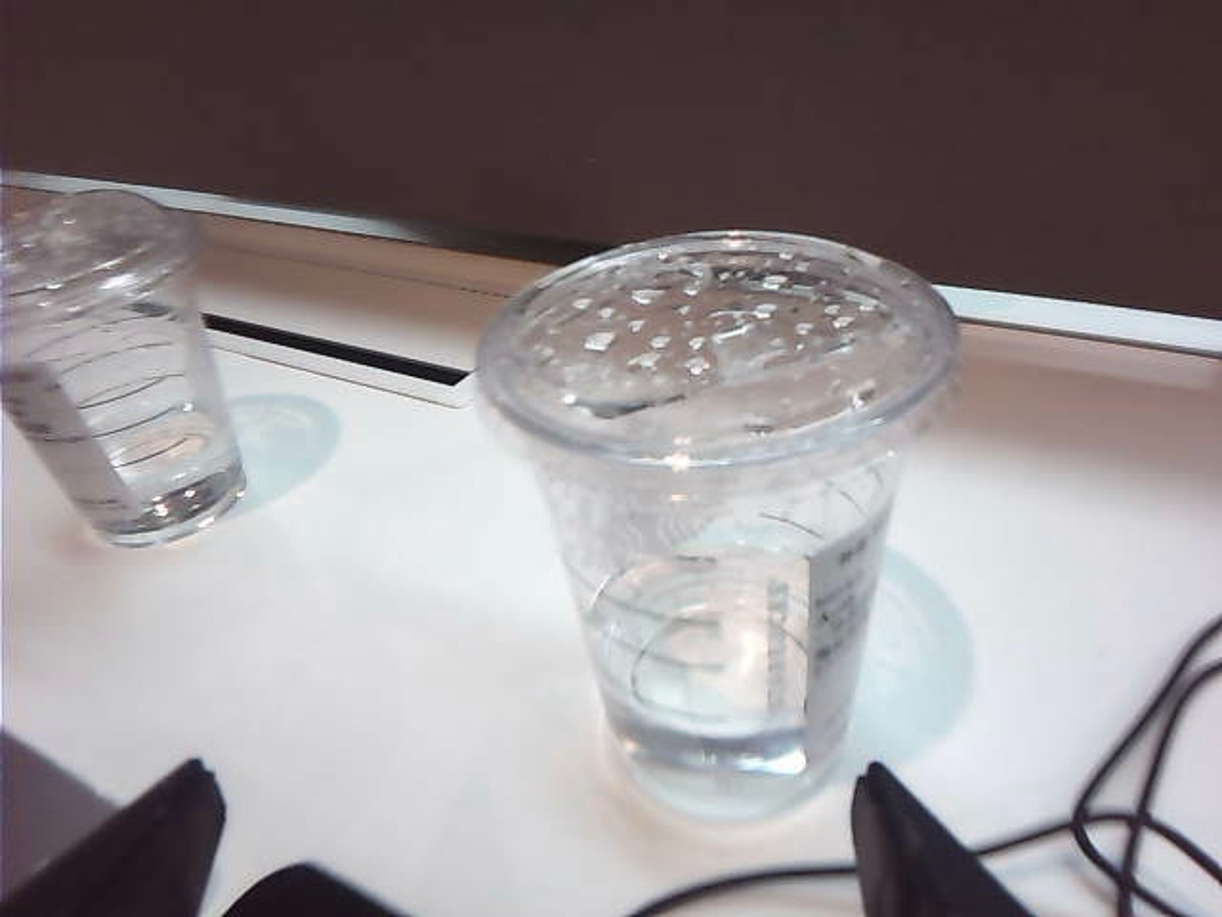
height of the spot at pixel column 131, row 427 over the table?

Approx. 52 millimetres

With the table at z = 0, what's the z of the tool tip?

Approx. 119 millimetres

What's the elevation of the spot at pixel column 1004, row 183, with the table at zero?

Approx. 72 millimetres

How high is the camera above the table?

Approx. 203 millimetres

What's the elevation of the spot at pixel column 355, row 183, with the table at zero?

Approx. 42 millimetres

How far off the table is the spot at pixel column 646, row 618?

Approx. 72 millimetres

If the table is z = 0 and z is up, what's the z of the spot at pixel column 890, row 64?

Approx. 118 millimetres

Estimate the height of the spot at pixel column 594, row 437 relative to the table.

Approx. 117 millimetres

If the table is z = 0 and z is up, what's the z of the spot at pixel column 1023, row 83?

Approx. 112 millimetres

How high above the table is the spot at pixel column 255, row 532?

Approx. 0 millimetres

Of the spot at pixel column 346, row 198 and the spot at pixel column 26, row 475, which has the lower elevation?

The spot at pixel column 26, row 475

